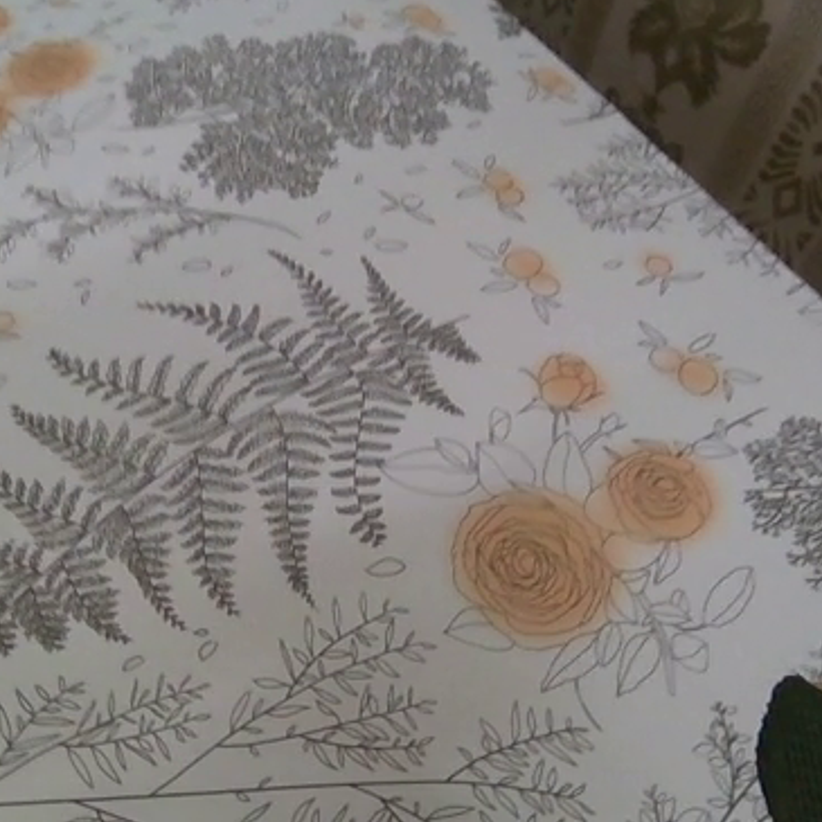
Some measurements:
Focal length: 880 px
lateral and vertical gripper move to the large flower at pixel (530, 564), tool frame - Right: 4.9 cm / down: 5.7 cm
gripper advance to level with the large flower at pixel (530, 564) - 10.9 cm
